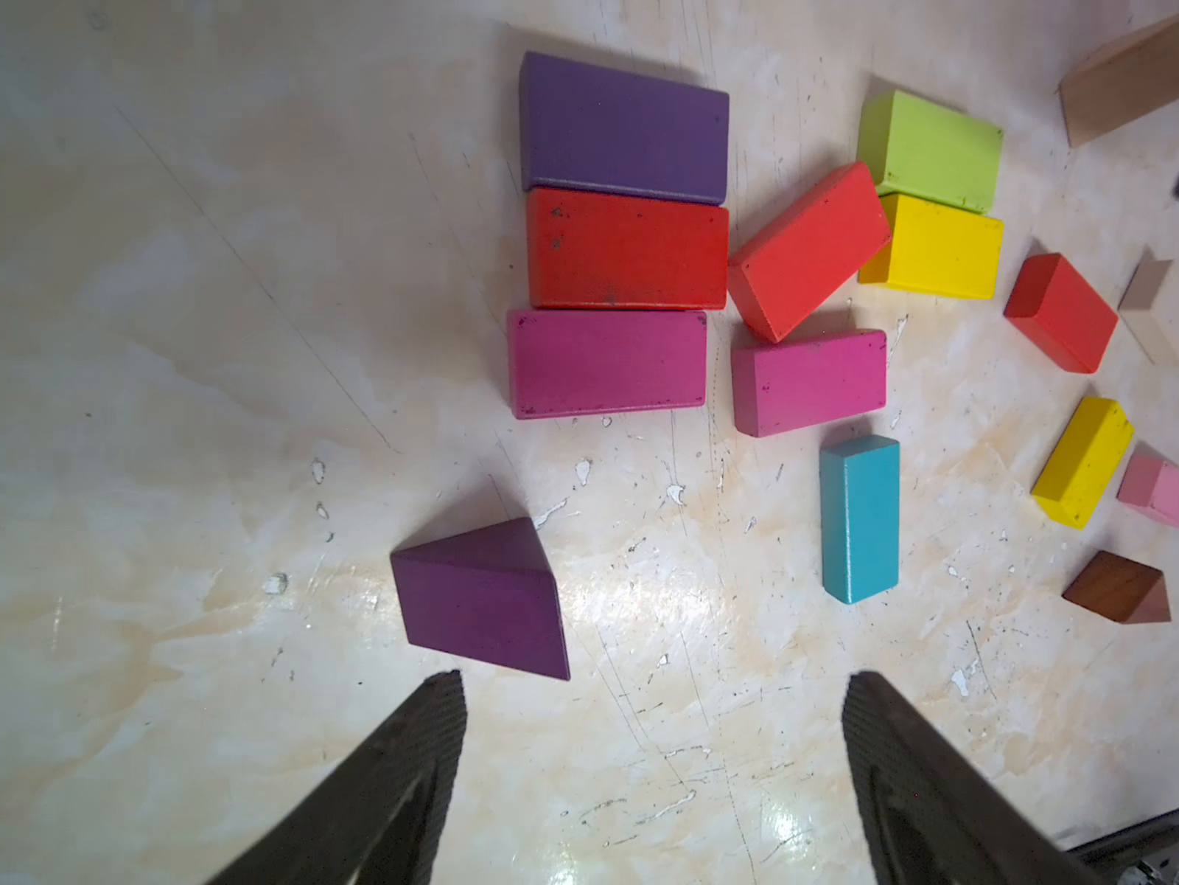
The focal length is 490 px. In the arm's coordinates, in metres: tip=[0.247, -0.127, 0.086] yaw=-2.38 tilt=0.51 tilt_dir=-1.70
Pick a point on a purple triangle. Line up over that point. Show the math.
Purple triangle: at (480, 597)
Spot straight below the gripper: (554, 549)
Gap right in the image ≈ -0.026 m
Gap up in the image ≈ 0.001 m
Image right, in the arm's axes = (cos(yaw), sin(yaw)) = (cos(-2.38), sin(-2.38)) = (-0.724, -0.690)
Image up, in the arm's axes = (-sin(yaw), cos(yaw)) = (0.690, -0.724)
Move = gap right × image right + gap up × image up = -0.026 × (-0.724, -0.690) + 0.001 × (0.690, -0.724) = (0.020, 0.017) m
Goal = tip + move = (0.247, -0.127) + (0.020, 0.017) = (0.267, -0.110) m
Length of the move = √(0.020² + 0.017²) = 0.026 m
Lined up before the move (within 0.02 m)? 0.026 ≥ 0.02, so no
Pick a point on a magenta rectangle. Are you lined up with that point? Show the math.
Magenta rectangle: at (608, 364)
Spot straight below the gripper: (554, 549)
Gap right in the image ≈ 0.014 m
Gap up in the image ≈ 0.058 m
Image right, in the arm's axes = (cos(yaw), sin(yaw)) = (cos(-2.38), sin(-2.38)) = (-0.724, -0.690)
Image up, in the arm's axes = (-sin(yaw), cos(yaw)) = (0.690, -0.724)
Move = gap right × image right + gap up × image up = 0.014 × (-0.724, -0.690) + 0.058 × (0.690, -0.724) = (0.030, -0.052) m
Goal = tip + move = (0.247, -0.127) + (0.030, -0.052) = (0.277, -0.179) m
Length of the move = √(0.030² + (-0.052)²) = 0.060 m
Lined up (within 0.02 m)? 0.060 ≥ 0.02, so no
